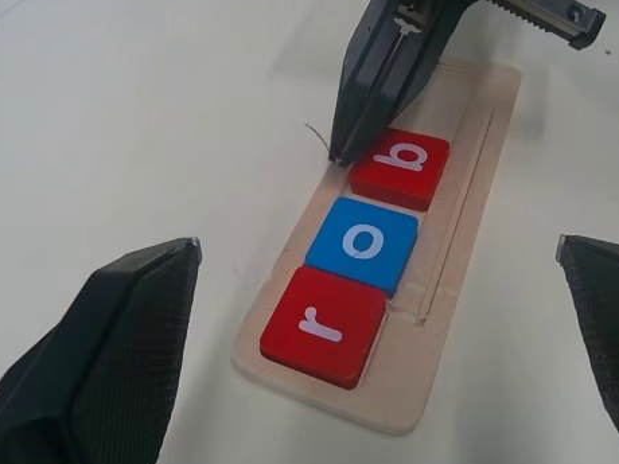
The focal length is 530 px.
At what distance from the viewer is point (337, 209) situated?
0.182m

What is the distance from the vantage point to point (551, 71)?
0.226 m

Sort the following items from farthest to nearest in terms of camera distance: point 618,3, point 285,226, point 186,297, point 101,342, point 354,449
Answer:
point 618,3 > point 285,226 > point 354,449 > point 186,297 > point 101,342

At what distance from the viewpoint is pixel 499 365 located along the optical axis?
158 mm

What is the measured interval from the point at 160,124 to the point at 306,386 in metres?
0.134

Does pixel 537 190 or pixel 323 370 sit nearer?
pixel 323 370

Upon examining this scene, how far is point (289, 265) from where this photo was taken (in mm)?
181

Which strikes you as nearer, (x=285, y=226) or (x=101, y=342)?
(x=101, y=342)

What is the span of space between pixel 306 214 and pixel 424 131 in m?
0.059

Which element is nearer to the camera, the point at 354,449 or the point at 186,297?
the point at 186,297

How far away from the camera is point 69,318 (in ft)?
0.230

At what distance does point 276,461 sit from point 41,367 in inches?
3.88

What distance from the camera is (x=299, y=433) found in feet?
0.498

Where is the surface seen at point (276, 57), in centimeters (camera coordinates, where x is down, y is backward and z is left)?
(-8.3, -24.9, 1.5)

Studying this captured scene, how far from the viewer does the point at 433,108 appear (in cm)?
21.2

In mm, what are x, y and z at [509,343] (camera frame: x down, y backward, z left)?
(34, -161, -62)

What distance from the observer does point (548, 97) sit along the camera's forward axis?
0.714 ft

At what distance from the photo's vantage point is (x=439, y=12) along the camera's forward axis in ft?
0.552

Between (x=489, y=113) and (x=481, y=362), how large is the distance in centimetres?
10.3

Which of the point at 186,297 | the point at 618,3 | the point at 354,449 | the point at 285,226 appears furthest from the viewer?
the point at 618,3

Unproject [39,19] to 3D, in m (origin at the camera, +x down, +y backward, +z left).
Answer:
(-0.119, -0.296, 0.151)

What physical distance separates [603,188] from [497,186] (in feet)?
0.128

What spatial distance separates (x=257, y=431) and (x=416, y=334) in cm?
5.4
